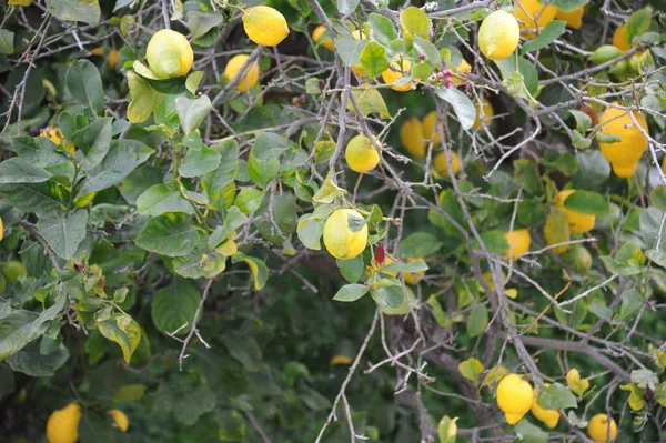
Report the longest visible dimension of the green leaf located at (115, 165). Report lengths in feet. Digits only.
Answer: 0.4
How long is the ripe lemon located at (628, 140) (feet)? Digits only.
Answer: 0.3
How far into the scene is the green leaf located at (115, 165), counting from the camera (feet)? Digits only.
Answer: 5.6
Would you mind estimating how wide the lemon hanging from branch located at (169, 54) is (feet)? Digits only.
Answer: 0.2
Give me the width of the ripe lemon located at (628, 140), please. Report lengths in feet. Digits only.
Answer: 0.2
